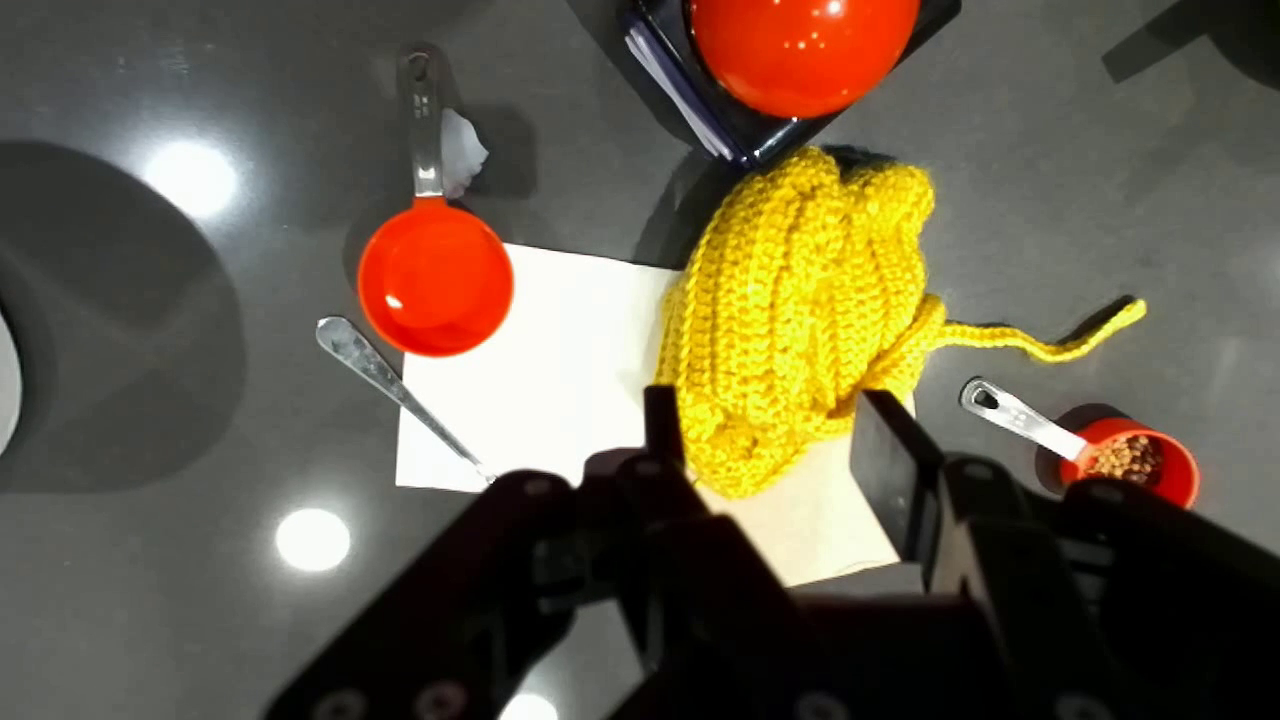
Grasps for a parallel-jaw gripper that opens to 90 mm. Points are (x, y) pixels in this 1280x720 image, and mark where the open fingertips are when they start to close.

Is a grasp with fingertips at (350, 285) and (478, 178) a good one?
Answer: Yes

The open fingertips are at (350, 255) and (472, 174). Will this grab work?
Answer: Yes

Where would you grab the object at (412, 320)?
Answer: [[363, 230], [528, 234]]

